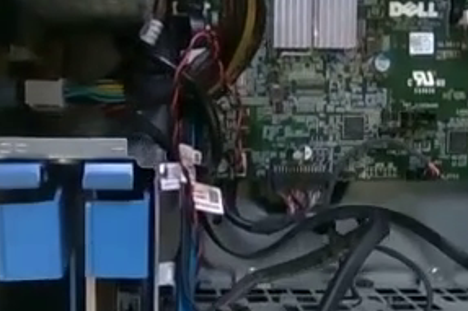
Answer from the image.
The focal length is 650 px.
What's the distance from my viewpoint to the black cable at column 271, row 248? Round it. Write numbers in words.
Thirty-six centimetres
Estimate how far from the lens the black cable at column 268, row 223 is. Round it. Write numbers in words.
Thirty-five centimetres
